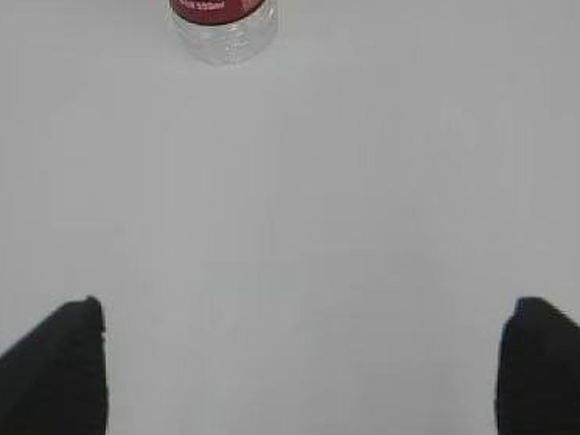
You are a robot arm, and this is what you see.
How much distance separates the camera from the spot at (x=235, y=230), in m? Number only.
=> 0.374
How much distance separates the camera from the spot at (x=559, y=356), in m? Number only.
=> 0.095
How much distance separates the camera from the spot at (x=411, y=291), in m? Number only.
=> 0.351
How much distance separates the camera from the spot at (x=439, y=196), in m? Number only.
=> 0.376
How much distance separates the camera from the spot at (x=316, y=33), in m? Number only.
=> 0.443
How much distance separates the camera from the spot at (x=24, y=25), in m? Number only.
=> 0.462
